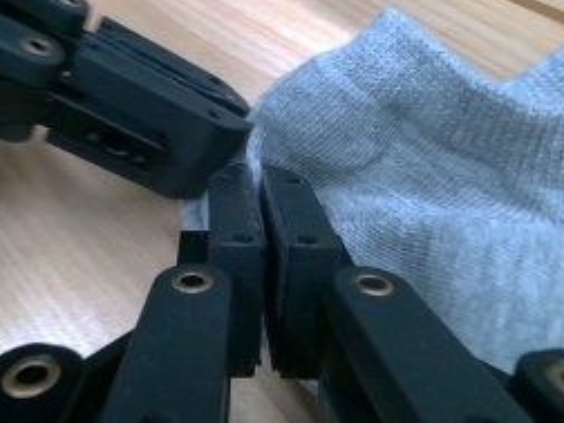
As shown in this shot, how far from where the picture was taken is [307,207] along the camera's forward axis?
0.271ft

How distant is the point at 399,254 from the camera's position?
0.100 metres

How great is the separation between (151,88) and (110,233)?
0.148 feet

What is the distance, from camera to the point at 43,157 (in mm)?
136

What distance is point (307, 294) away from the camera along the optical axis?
7.5cm

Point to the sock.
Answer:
(482,200)

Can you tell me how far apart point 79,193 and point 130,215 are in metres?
0.018

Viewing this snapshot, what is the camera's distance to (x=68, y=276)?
118 millimetres

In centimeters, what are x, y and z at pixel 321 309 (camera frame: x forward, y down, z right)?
(7.5, 1.5, 0.6)

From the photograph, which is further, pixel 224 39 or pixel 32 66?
pixel 224 39

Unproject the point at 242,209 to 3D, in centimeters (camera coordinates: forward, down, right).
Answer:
(8.2, 0.0, -0.7)

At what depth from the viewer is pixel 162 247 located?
0.122 m

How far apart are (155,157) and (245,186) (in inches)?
1.18

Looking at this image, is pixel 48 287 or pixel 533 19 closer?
pixel 48 287

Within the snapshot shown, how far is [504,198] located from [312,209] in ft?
0.143

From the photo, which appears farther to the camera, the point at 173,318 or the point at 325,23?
the point at 325,23

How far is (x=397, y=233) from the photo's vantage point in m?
0.100

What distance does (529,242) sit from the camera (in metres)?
0.097
